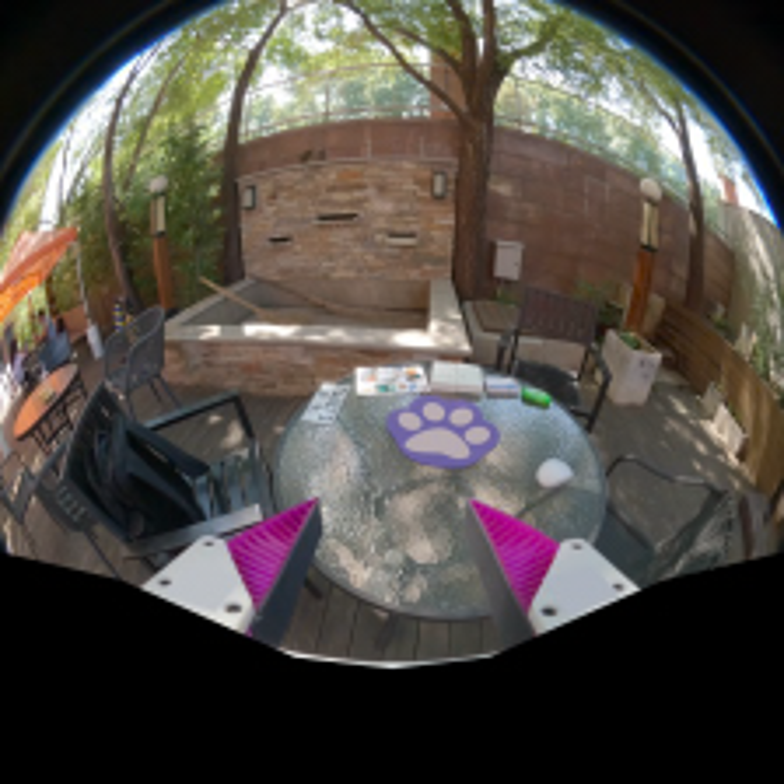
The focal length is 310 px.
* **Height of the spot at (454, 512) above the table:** 0.000 meters.
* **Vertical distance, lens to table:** 0.470 meters.
